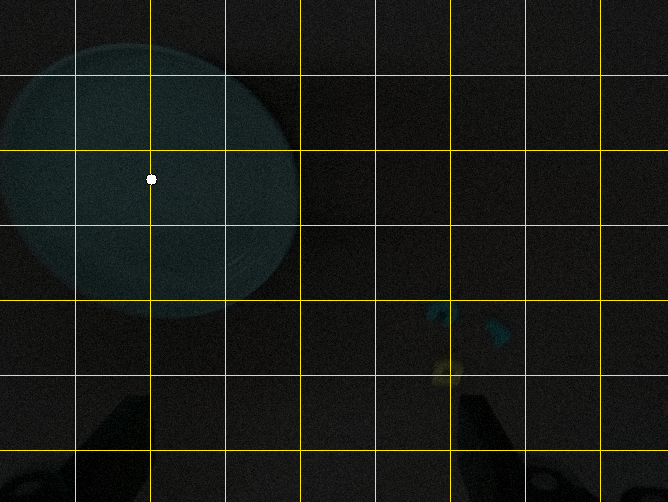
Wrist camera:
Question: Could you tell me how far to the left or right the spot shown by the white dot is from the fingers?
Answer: 12.4 centimetres left

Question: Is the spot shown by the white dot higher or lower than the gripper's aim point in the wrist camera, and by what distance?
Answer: 6.6 centimetres up

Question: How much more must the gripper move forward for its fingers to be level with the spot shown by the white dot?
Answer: 20.9 centimetres

